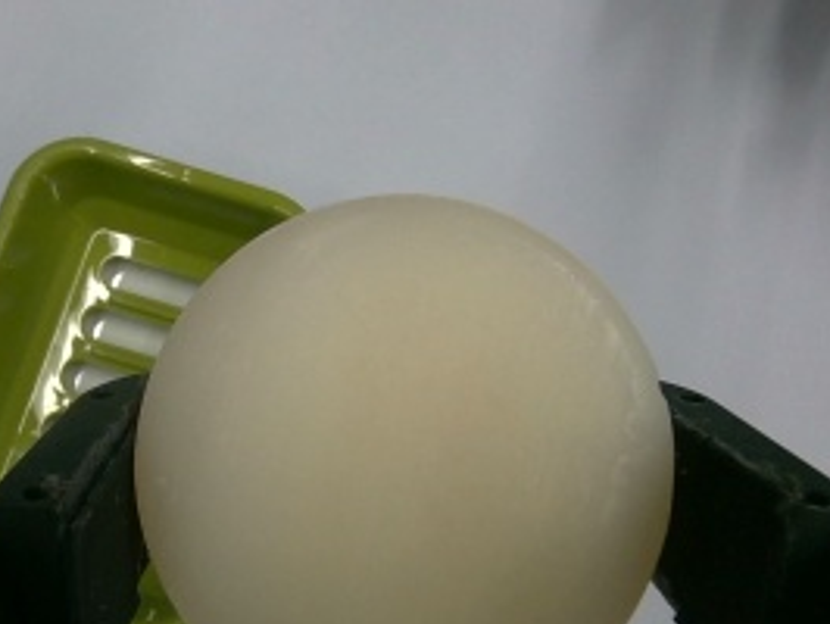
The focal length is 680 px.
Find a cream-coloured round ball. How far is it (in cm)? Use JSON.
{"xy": [404, 463], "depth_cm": 7.4}
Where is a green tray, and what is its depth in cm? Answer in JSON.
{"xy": [120, 226], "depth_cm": 21.4}
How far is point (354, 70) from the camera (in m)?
0.246
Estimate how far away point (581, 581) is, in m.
0.075
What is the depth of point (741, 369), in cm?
23.7
